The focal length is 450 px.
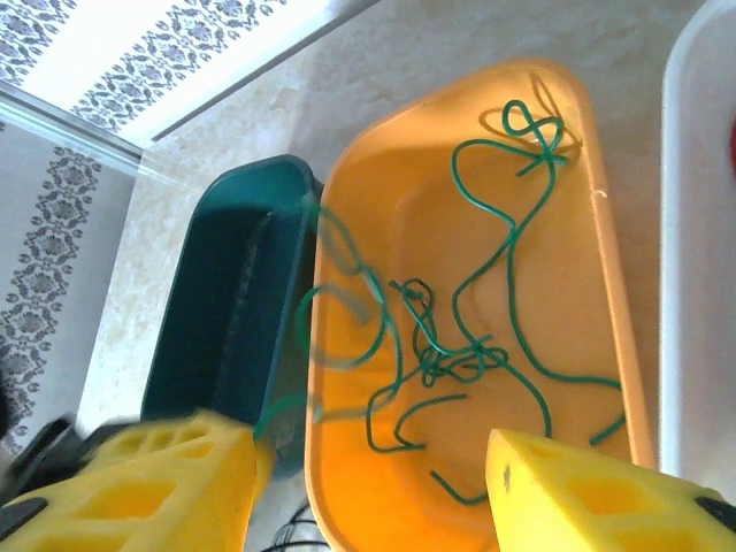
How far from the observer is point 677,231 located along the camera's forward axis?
0.523 ft

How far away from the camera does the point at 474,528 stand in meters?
0.232

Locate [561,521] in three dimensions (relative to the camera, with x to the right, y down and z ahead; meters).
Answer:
(0.026, 0.033, 0.061)

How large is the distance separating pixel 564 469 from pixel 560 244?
0.196m

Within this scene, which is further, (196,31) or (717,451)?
(196,31)

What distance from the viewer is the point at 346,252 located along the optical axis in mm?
293

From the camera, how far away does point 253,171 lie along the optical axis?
362 mm

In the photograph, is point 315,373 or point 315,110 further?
point 315,110

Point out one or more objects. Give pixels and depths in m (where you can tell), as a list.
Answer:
- orange bin [575, 197]: 0.248 m
- dark teal bin [230, 288]: 0.422 m
- green cable [457, 352]

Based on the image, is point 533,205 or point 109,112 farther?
point 109,112

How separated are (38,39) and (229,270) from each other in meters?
0.414

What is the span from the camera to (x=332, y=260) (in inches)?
11.16

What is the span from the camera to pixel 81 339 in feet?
2.287

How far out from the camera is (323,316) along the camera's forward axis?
268 millimetres

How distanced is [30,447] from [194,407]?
0.686 ft

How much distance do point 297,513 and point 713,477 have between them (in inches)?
10.06

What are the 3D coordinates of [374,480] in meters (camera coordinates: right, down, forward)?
(0.003, 0.114, 0.259)

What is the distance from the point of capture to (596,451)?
211 millimetres
